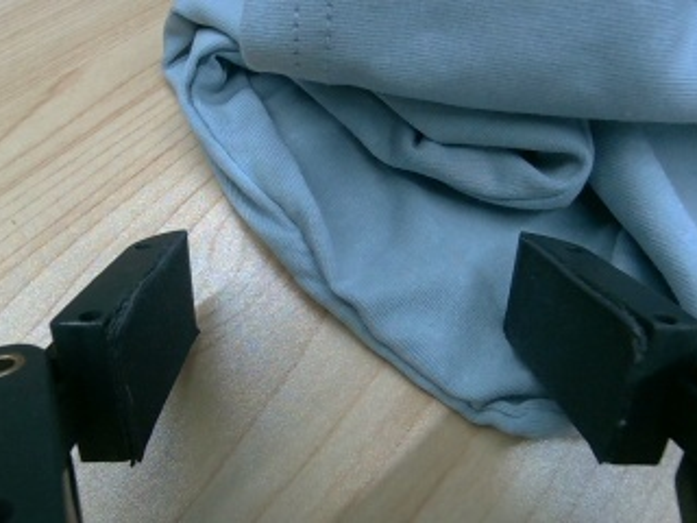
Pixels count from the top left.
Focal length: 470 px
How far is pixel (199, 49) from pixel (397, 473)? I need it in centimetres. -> approximately 9.9 cm
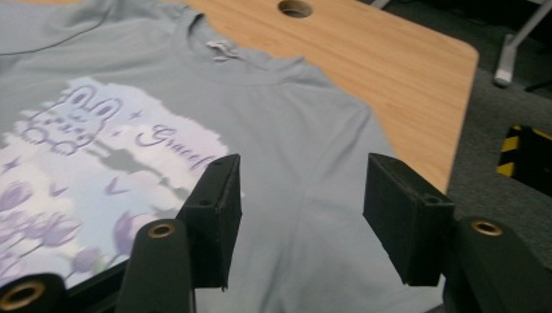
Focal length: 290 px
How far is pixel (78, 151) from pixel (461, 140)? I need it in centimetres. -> approximately 132.5 cm
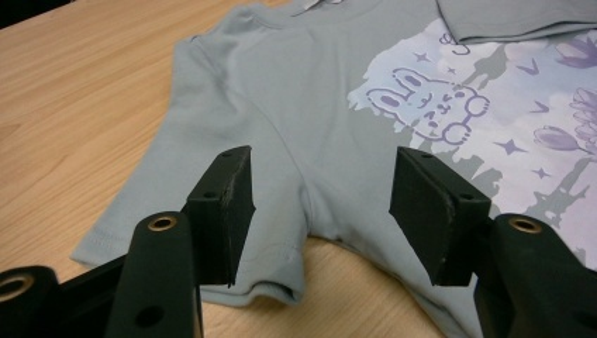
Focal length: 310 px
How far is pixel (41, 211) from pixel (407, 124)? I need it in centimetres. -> approximately 23.9 cm
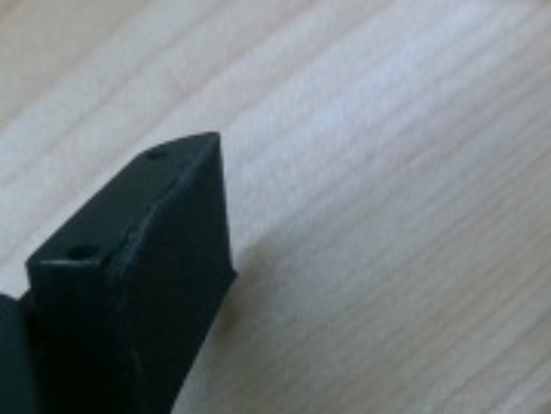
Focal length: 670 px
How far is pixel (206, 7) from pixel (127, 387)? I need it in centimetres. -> approximately 8.3 cm
